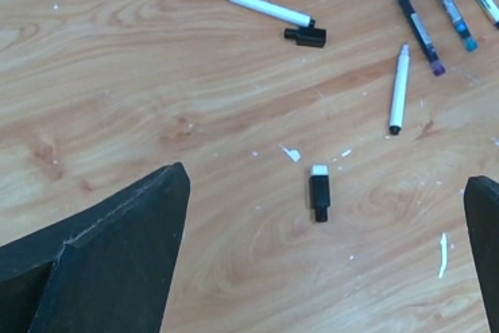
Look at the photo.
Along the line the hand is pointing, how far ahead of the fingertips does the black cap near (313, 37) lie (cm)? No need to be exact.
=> 24cm.
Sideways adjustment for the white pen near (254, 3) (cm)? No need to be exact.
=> Left 6cm.
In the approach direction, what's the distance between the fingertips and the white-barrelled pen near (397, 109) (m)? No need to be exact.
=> 0.20m.
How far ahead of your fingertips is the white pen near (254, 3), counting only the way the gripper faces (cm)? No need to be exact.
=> 26cm.
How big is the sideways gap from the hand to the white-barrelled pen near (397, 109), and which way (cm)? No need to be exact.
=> Right 5cm.
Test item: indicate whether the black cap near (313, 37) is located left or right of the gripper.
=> Left.
